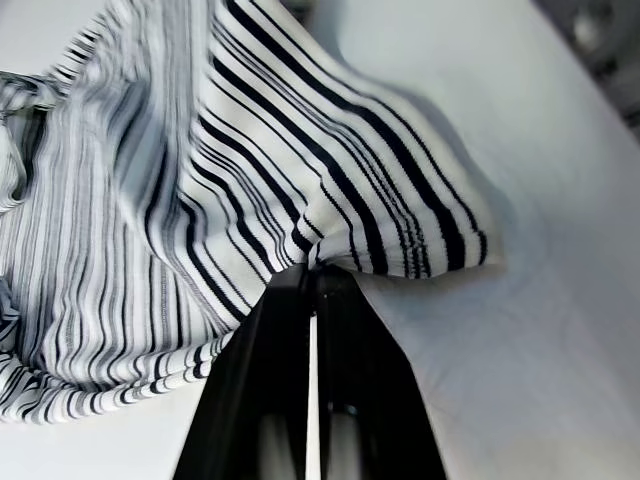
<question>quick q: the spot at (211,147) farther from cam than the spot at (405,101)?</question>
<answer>yes</answer>
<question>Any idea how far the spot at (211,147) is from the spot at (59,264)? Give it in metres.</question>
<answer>0.137 m</answer>
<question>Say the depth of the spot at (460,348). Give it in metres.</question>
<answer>It's roughly 0.094 m from the lens.</answer>
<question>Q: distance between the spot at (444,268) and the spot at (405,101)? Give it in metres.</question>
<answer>Estimated: 0.058 m.</answer>
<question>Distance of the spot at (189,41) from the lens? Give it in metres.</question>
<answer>Approximately 0.151 m.</answer>
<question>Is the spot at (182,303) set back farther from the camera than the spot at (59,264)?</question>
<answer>no</answer>
